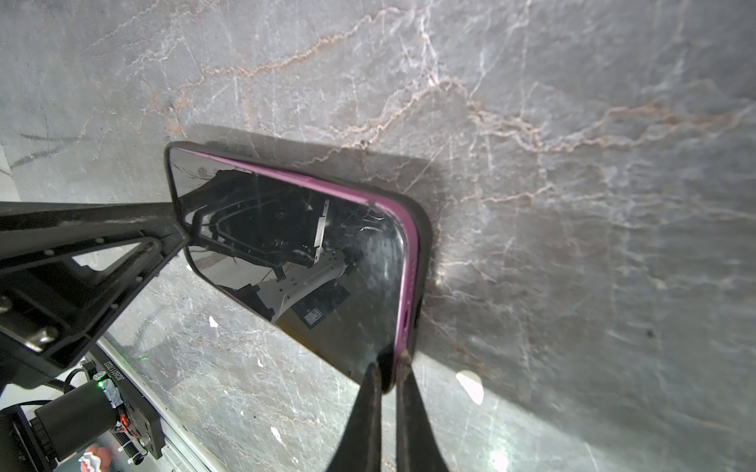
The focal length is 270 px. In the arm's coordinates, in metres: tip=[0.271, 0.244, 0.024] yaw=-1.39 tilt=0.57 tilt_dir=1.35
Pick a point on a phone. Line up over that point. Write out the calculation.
Phone: at (306, 252)
Spot straight below the gripper: (406, 348)
Offset right in the image ≈ -0.036 m
Offset up in the image ≈ 0.037 m
Image right, in the arm's axes = (cos(yaw), sin(yaw)) = (cos(-1.39), sin(-1.39)) = (0.180, -0.984)
Image up, in the arm's axes = (-sin(yaw), cos(yaw)) = (0.984, 0.180)
Move = offset right · image right + offset up · image up = -0.036 · (0.180, -0.984) + 0.037 · (0.984, 0.180) = (0.030, 0.042) m
New position = tip + move = (0.271, 0.244) + (0.030, 0.042) = (0.301, 0.286) m
Length of the move = √(0.030² + 0.042²) = 0.052 m
Already lined up (within 0.02 m)? 0.052 ≥ 0.02, so no
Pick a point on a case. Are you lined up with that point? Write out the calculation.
Case: at (424, 244)
Spot straight below the gripper: (406, 348)
Offset right in the image ≈ 0.008 m
Offset up in the image ≈ 0.044 m
Image right, in the arm's axes = (cos(yaw), sin(yaw)) = (cos(-1.39), sin(-1.39)) = (0.180, -0.984)
Image up, in the arm's axes = (-sin(yaw), cos(yaw)) = (0.984, 0.180)
Move = offset right · image right + offset up · image up = 0.008 · (0.180, -0.984) + 0.044 · (0.984, 0.180) = (0.045, 0.000) m
New position = tip + move = (0.271, 0.244) + (0.045, 0.000) = (0.316, 0.244) m
Length of the move = √(0.045² + 0.000²) = 0.045 m
Lined up (within 0.02 m)? 0.045 ≥ 0.02, so no
